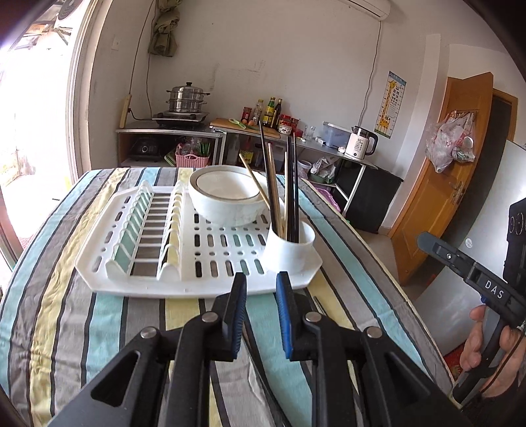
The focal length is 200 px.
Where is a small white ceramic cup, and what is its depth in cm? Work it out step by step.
Position in the image: (282, 255)
Edge pixels: (266, 240), (312, 253)
Span in the image = √((312 - 266)² + (253 - 240)²) = 48 px
Physical span ≈ 7.0 cm
Distance from the camera = focal length × physical span / span in the image = 200 × 7.0 / 48 = 29.2 cm
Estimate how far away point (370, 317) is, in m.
0.264
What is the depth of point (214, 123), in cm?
108.3
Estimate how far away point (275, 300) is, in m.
0.264
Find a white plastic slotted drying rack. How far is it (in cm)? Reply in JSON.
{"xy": [148, 245], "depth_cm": 28.3}
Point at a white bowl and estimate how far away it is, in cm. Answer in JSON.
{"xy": [223, 205], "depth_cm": 30.1}
